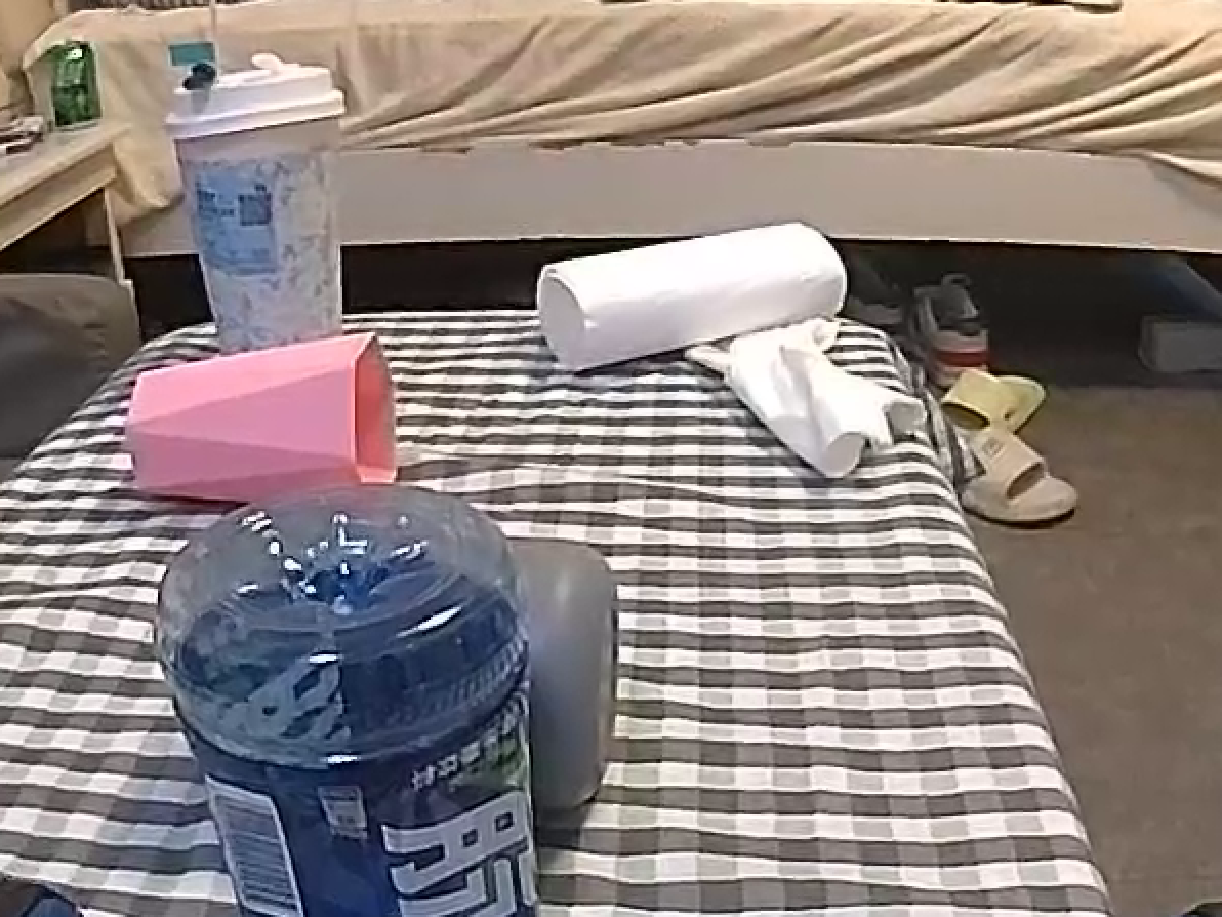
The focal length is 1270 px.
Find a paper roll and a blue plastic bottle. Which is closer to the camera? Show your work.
Paper roll: at (749, 280), depth ≈ 59.4 cm
Blue plastic bottle: at (349, 630), depth ≈ 21.1 cm
Depths: 21.1 < 59.4
Answer: blue plastic bottle
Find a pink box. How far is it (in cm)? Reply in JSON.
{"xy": [236, 427], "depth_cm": 45.1}
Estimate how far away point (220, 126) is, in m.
0.527
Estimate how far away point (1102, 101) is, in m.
1.576
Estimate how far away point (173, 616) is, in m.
0.222
